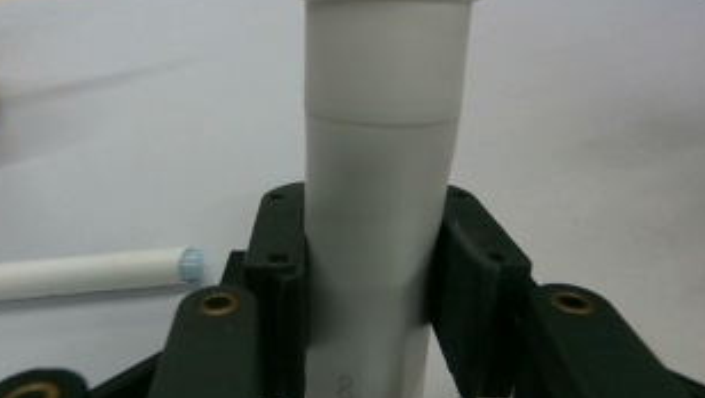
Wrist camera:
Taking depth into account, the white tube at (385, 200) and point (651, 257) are 18.2 centimetres apart.
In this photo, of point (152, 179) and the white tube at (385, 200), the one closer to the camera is the white tube at (385, 200).
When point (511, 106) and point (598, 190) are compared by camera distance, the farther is point (511, 106).
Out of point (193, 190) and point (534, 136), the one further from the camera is point (534, 136).
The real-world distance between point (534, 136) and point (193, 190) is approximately 17.6 centimetres.
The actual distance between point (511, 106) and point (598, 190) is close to 7.1 centimetres.
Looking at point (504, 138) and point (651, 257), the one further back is point (504, 138).
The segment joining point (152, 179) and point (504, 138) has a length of 17.4 centimetres.
